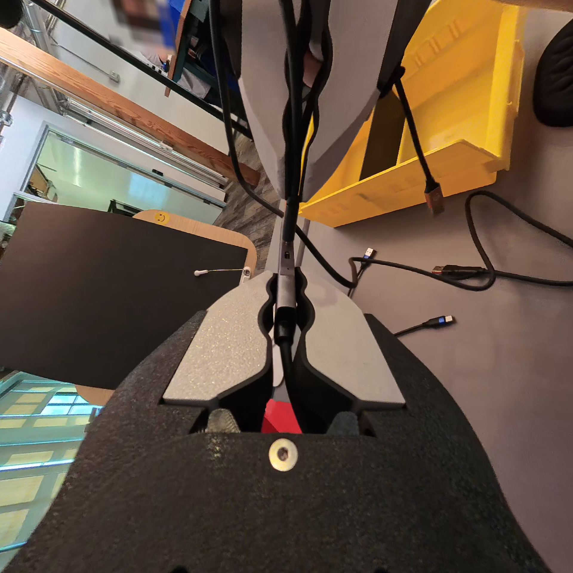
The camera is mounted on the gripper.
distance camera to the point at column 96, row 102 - 224.3 cm
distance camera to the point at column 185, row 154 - 272.9 cm
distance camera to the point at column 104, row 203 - 492.1 cm
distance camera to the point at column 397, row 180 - 29.4 cm
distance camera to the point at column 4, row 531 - 271.7 cm
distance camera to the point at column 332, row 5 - 9.7 cm
